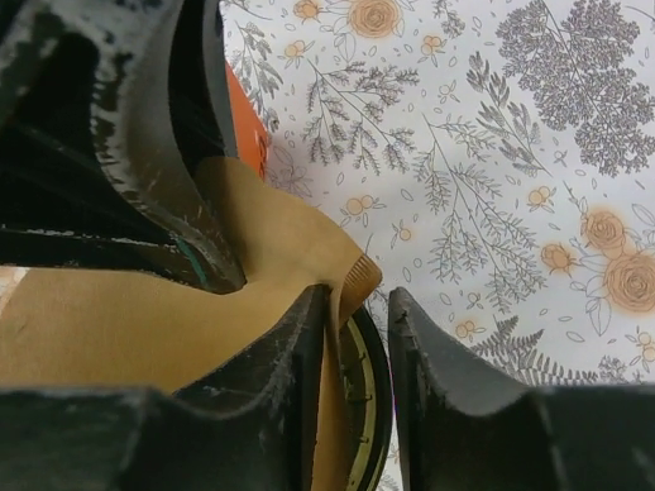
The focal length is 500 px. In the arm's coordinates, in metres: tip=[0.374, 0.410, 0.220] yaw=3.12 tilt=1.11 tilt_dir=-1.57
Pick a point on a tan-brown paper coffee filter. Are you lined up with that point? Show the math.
Tan-brown paper coffee filter: at (73, 327)
Where the gripper would land if it went straight down: (354, 298)
Offset right in the image ≈ -0.080 m
Offset up in the image ≈ -0.009 m
Image right, in the arm's axes = (cos(yaw), sin(yaw)) = (cos(3.12), sin(3.12)) = (-1.000, 0.022)
Image up, in the arm's axes = (-sin(yaw), cos(yaw)) = (-0.022, -1.000)
Move = offset right * image right + offset up * image up = -0.080 * (-1.000, 0.022) + (-0.009) * (-0.022, -1.000) = (0.080, 0.007) m
Target = tip + move = (0.374, 0.410) + (0.080, 0.007) = (0.454, 0.417) m
Length of the move = sqrt(0.080^2 + 0.007^2) = 0.080 m
Lined up (within 0.02 m)? 0.080 >= 0.02, so no
